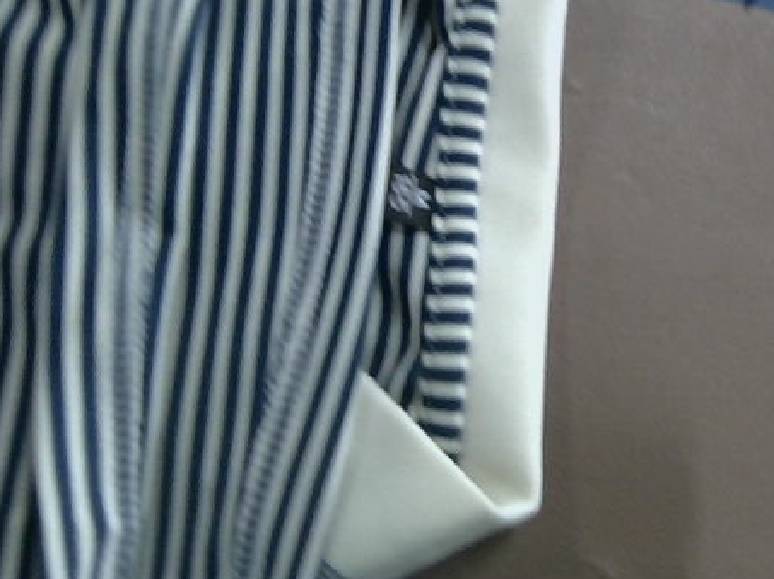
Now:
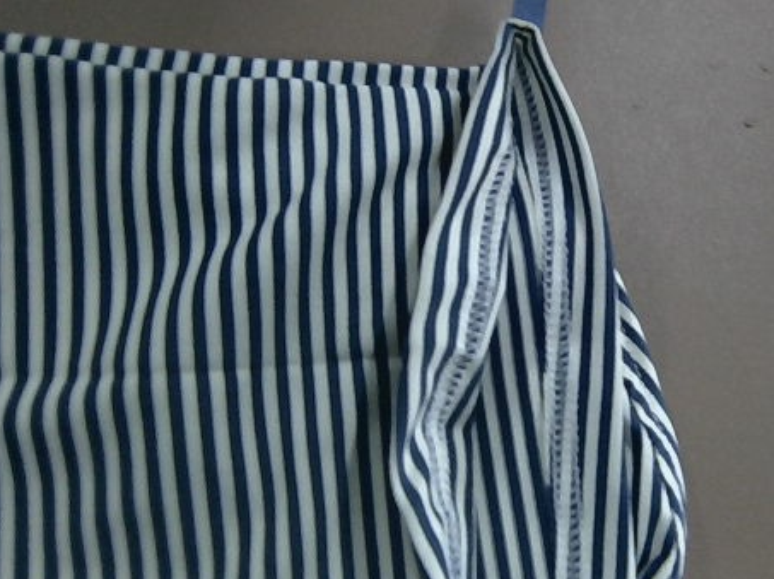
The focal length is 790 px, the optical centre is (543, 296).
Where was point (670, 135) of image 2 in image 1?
out of view
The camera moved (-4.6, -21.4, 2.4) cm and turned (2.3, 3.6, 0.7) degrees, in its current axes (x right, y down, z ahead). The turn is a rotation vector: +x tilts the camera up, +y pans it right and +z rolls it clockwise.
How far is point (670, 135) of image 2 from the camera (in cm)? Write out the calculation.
Match in image 1: out of view, so can't triangulate
Estimated depth ≈ 24.2 cm
